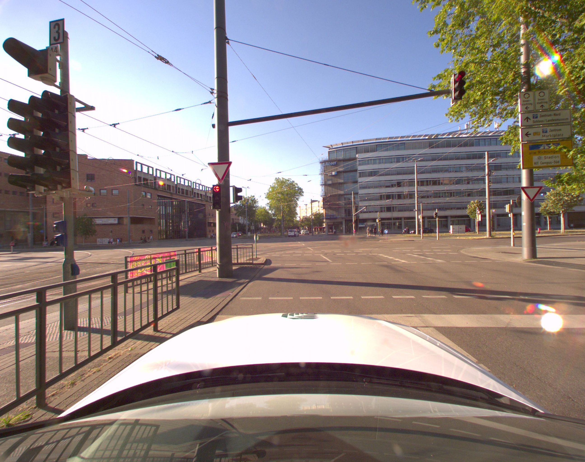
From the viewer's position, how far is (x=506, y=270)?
7.86 meters

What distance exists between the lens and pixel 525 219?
53310mm

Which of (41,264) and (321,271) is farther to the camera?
(41,264)

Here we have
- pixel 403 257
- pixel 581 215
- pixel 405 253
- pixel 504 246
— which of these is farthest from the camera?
pixel 581 215

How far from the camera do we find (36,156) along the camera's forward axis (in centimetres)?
341

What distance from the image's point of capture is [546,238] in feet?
71.5

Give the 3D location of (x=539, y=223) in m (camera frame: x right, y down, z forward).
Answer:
(64.36, -1.66, 57.89)

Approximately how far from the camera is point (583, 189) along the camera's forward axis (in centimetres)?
1055

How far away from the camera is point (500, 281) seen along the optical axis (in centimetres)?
629

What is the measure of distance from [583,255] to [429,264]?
291 inches

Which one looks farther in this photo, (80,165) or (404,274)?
(404,274)

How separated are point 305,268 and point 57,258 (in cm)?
2103

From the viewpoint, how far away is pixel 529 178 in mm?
56870

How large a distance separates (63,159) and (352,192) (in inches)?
2314

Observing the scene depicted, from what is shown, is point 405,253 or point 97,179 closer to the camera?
point 405,253

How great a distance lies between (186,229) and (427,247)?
59.4 m

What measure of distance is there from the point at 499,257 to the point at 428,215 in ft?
172

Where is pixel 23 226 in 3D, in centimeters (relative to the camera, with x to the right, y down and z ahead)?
(-6489, -73, 5196)

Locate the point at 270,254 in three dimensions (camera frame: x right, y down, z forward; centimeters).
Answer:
(-175, 167, 1484)

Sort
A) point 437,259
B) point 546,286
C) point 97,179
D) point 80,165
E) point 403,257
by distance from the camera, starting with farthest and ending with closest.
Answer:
point 97,179 → point 403,257 → point 437,259 → point 546,286 → point 80,165

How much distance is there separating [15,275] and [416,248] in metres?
22.6

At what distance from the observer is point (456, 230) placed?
4033cm

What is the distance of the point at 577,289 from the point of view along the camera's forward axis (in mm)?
5394
